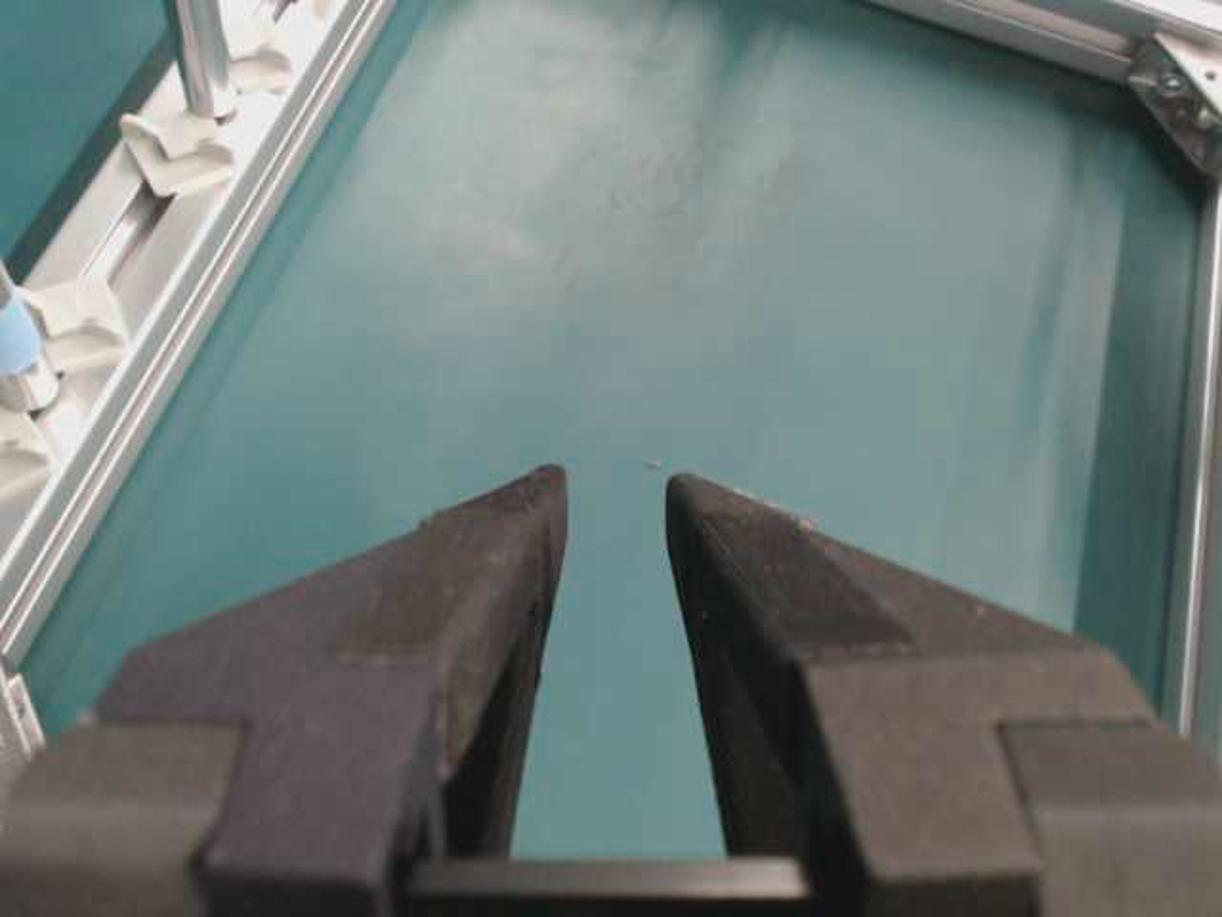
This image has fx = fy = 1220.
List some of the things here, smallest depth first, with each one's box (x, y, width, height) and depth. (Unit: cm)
white plastic clip: [25, 275, 105, 99], 24.8 cm
metal rod: [164, 0, 73, 120], 25.7 cm
white plastic clip: [120, 111, 115, 86], 27.0 cm
metal rod: [1163, 185, 59, 554], 28.5 cm
white plastic clip: [229, 6, 65, 88], 28.5 cm
metal corner bracket: [867, 0, 355, 749], 34.6 cm

